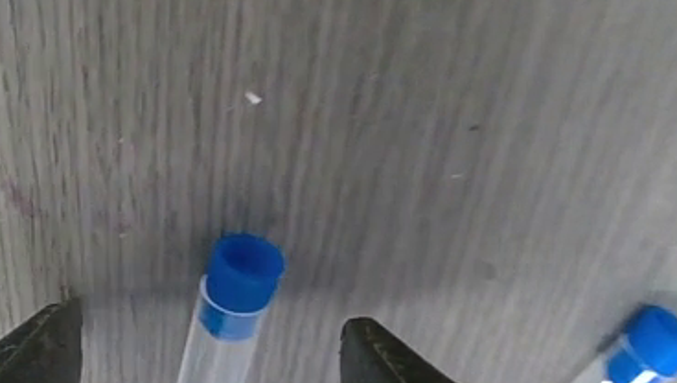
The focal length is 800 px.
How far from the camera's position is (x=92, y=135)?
12.6 cm

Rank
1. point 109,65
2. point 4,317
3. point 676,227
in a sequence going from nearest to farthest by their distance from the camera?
point 109,65 → point 4,317 → point 676,227

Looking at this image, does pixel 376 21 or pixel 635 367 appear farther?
pixel 635 367

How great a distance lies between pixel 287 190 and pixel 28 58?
0.049 meters

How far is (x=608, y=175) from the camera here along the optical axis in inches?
6.00

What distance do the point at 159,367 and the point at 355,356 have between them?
48 millimetres

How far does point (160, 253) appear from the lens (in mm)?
142

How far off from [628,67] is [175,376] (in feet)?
0.333

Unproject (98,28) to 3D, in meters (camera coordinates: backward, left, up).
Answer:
(-0.116, 0.036, 0.024)

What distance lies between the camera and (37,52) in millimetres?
116

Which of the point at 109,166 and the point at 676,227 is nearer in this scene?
the point at 109,166

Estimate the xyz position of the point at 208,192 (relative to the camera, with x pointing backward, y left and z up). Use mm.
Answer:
(-137, 23, 0)

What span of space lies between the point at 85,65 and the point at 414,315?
0.083 m

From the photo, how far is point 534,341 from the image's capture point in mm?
175

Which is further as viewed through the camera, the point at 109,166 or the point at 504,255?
the point at 504,255

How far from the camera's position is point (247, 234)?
143 mm

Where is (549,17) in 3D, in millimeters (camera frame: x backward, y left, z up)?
(-132, -32, 27)

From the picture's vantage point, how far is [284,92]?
0.424 ft

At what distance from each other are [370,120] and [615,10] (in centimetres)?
4.1

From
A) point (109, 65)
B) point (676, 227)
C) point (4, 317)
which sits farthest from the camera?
point (676, 227)

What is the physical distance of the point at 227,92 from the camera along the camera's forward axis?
12.7cm

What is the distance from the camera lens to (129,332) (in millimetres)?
151

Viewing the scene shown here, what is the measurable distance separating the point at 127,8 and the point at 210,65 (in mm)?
15
